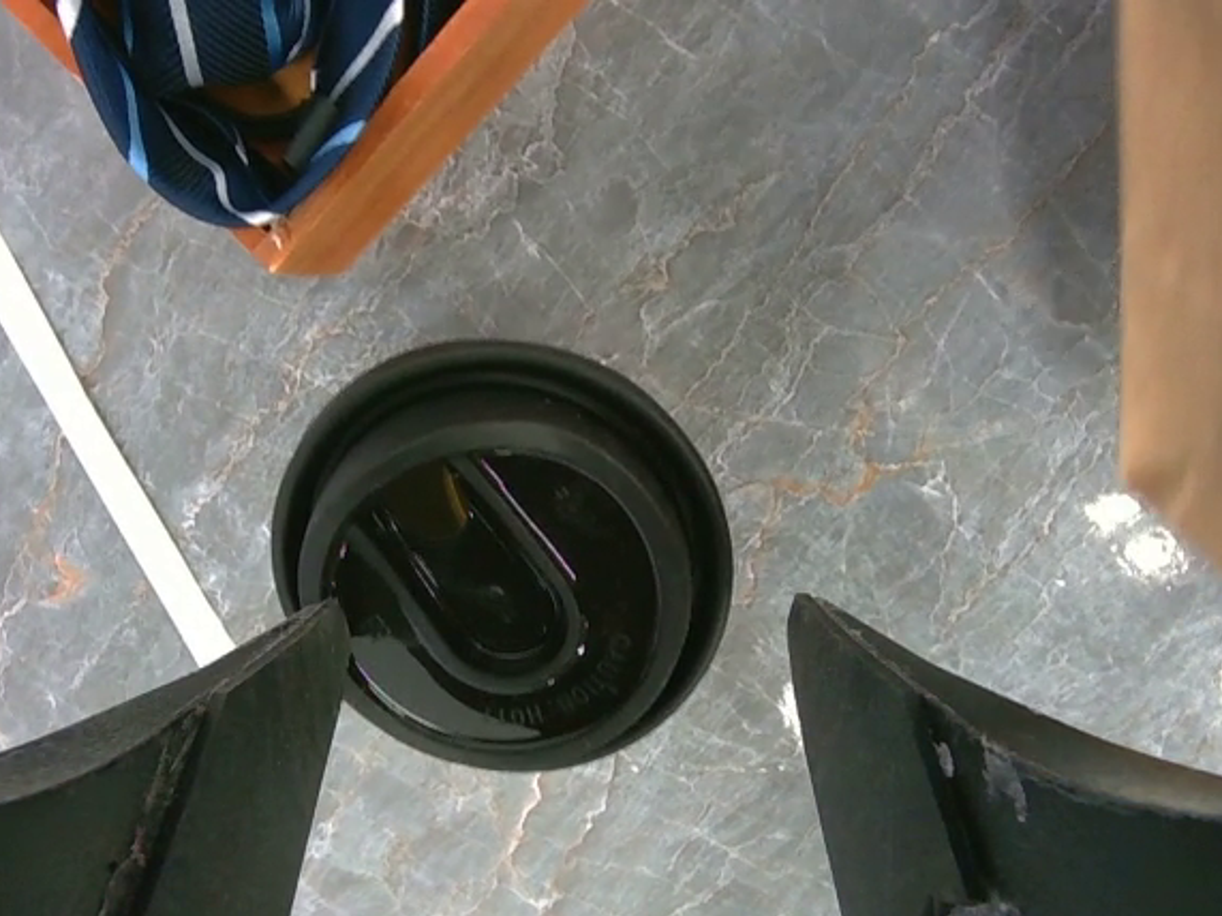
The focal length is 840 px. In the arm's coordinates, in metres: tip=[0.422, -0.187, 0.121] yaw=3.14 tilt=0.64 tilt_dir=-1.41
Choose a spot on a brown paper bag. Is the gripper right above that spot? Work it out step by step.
Brown paper bag: at (1184, 48)
Going straight down, the gripper lands at: (567, 617)
Gap right in the picture ≈ 0.141 m
Gap up in the picture ≈ 0.116 m
Picture right, in the arm's axes = (cos(yaw), sin(yaw)) = (cos(3.14), sin(3.14)) = (-1.000, 0.002)
Picture up, in the arm's axes = (-sin(yaw), cos(yaw)) = (-0.002, -1.000)
Move = gap right · picture right + gap up · picture up = 0.141 · (-1.000, 0.002) + 0.116 · (-0.002, -1.000) = (-0.141, -0.116) m
Goal = tip + move = (0.422, -0.187) + (-0.141, -0.116) = (0.281, -0.303) m
Distance to move = √((-0.141)² + (-0.116)²) = 0.183 m
Lined up (within 0.02 m)? 0.183 ≥ 0.02, so no
